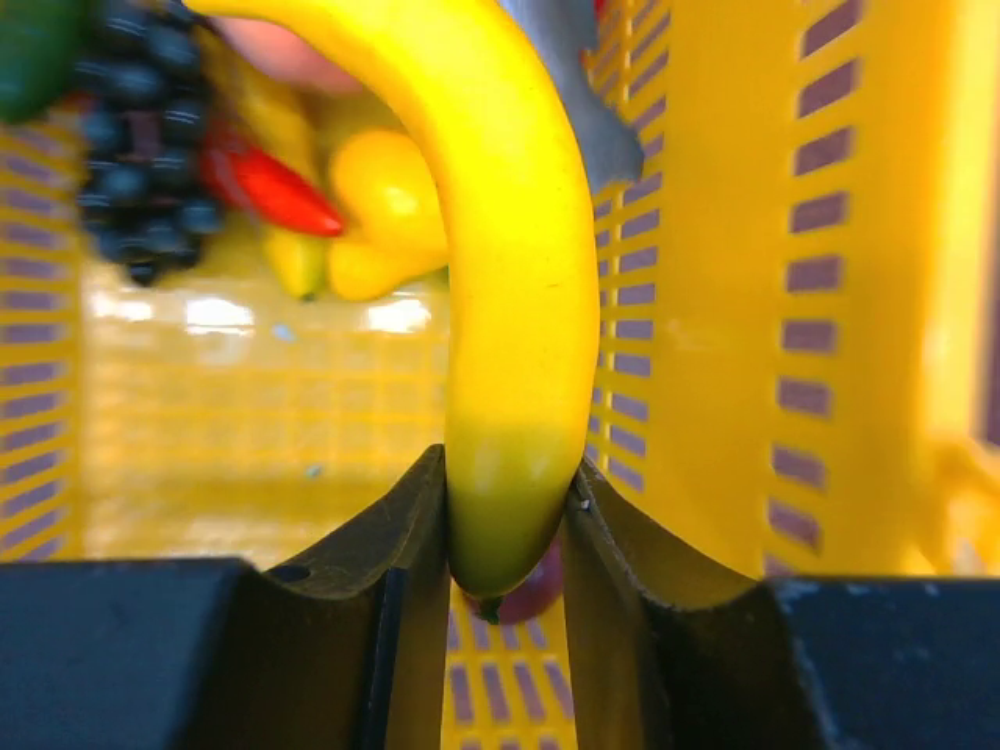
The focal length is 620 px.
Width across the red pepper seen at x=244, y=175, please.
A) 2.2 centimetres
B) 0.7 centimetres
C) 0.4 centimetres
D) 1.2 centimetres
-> A)
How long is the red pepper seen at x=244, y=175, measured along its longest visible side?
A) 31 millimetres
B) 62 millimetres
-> B)
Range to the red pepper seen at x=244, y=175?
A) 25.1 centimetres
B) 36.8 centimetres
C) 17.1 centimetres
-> A)
